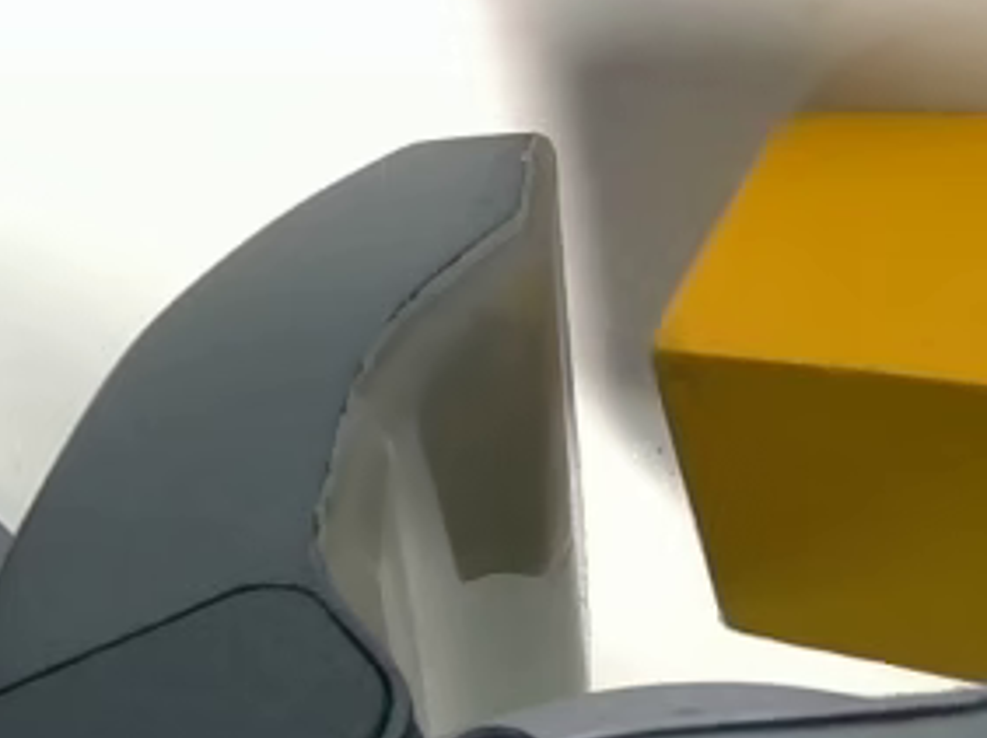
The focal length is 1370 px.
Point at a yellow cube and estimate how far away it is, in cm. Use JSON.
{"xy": [925, 327], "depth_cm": 11.1}
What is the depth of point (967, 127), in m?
0.136
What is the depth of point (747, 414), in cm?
11.6
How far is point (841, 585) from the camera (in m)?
0.122
